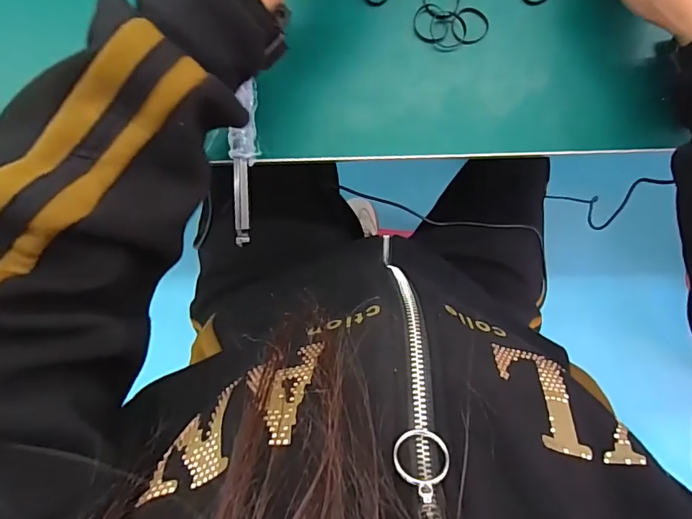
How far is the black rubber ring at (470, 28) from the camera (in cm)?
34.3
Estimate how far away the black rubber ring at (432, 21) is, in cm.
34.5
